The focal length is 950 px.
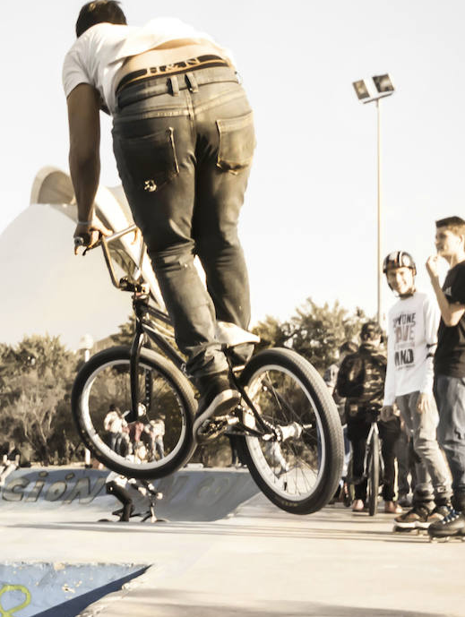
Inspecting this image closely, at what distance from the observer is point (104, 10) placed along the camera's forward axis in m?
2.64

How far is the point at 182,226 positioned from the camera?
7.70 ft

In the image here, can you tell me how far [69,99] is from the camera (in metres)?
2.45

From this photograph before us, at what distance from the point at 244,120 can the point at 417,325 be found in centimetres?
353

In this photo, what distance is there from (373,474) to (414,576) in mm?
4258

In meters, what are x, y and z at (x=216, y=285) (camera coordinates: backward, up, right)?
(-2.51, 0.06, -0.04)

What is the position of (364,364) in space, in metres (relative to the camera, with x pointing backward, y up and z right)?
(-7.92, -0.46, 1.09)

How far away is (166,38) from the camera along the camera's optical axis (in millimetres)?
2426

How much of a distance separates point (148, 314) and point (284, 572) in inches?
229

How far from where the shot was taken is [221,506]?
21.6 meters

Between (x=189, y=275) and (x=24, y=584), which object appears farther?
(x=24, y=584)

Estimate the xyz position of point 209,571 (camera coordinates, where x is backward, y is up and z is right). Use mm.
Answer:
(-8310, -2277, -202)

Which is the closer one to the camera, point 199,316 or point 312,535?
point 199,316

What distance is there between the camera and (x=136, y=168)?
2.24m

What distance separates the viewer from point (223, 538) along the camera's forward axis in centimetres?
1077

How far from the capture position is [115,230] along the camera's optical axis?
2.71 meters

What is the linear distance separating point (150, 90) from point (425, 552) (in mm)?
7480

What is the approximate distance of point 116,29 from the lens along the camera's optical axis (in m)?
2.50

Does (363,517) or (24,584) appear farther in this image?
(363,517)

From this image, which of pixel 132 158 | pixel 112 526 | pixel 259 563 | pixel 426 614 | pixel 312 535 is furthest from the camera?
pixel 112 526

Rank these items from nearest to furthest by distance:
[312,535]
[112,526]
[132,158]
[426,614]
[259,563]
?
[132,158] → [426,614] → [259,563] → [312,535] → [112,526]

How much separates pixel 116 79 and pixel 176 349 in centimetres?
89

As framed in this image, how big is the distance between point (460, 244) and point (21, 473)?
22768 millimetres
